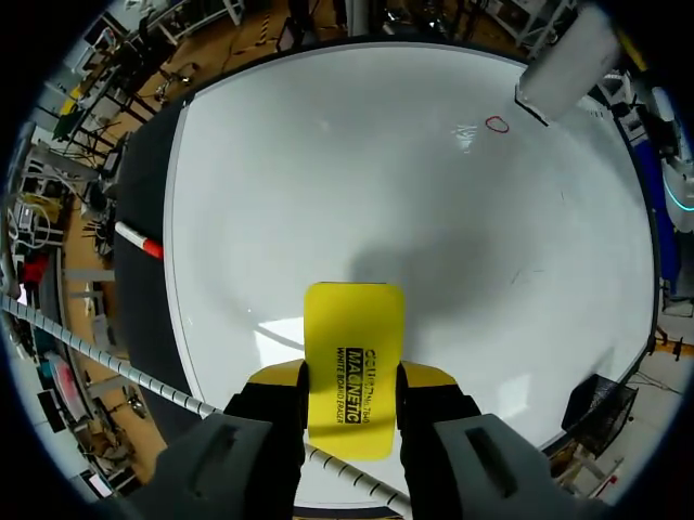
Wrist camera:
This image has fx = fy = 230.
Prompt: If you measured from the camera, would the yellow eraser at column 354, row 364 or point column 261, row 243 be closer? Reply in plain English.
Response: Depth-wise, of the yellow eraser at column 354, row 364 and point column 261, row 243, the nearer is the yellow eraser at column 354, row 364.

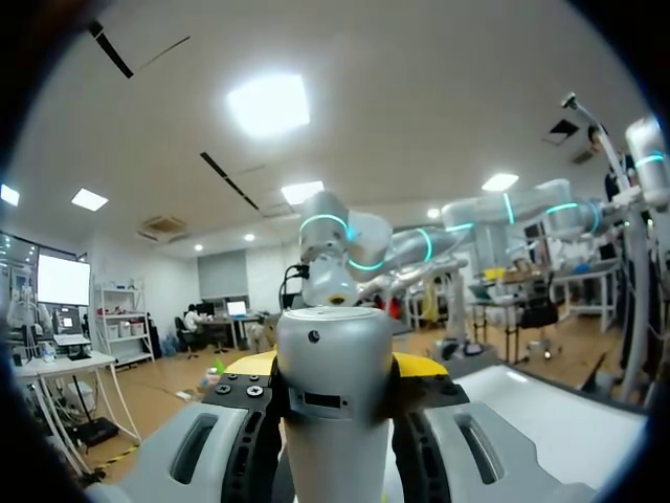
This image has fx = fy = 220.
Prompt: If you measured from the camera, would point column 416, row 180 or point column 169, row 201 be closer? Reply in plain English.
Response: Depth-wise, of point column 416, row 180 and point column 169, row 201, the nearer is point column 169, row 201.

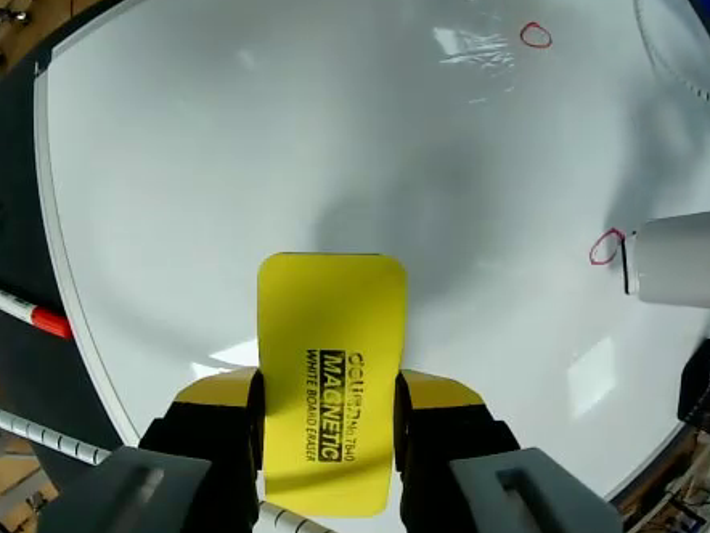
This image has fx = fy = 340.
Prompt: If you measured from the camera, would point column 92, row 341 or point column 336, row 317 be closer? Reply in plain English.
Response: Depth-wise, of point column 92, row 341 and point column 336, row 317, the nearer is point column 336, row 317.

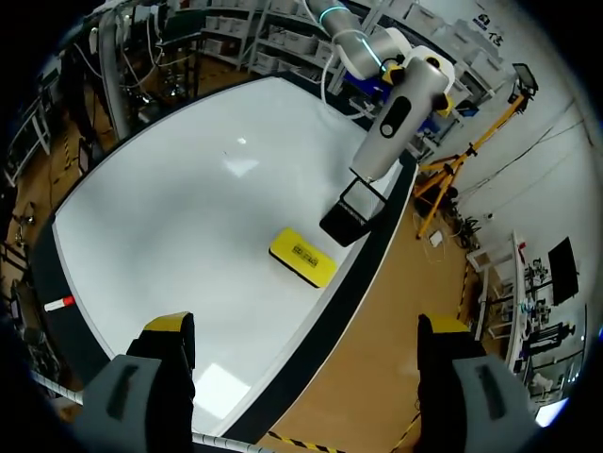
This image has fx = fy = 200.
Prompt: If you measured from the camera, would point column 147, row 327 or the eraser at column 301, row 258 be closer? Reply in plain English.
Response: Depth-wise, of point column 147, row 327 and the eraser at column 301, row 258, the nearer is point column 147, row 327.

